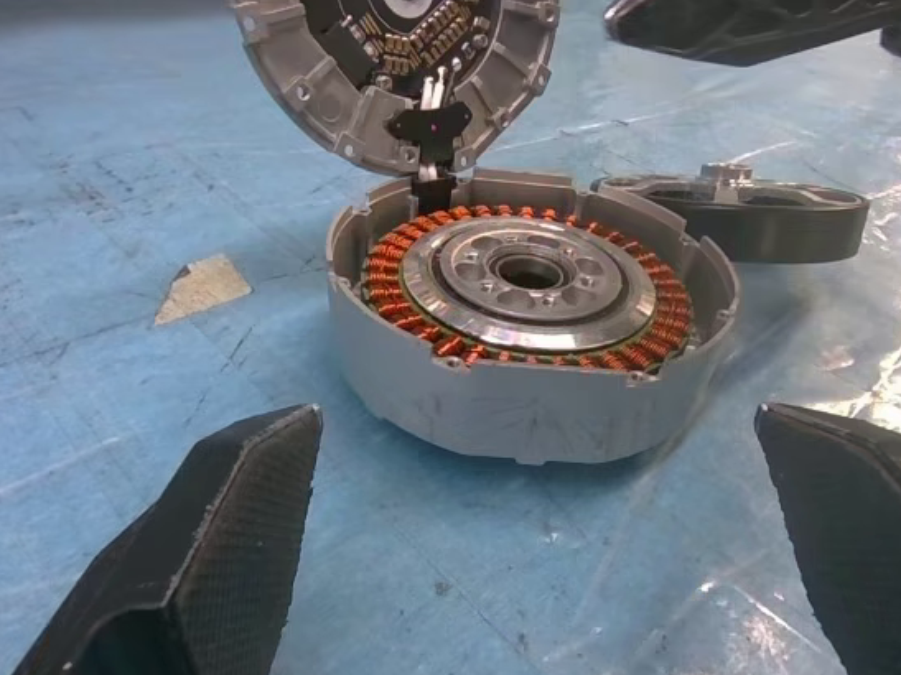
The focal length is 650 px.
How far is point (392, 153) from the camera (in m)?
0.171
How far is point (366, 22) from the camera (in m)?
0.161
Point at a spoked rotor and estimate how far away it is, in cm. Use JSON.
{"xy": [766, 224], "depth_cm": 17.2}
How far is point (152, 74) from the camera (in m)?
0.316
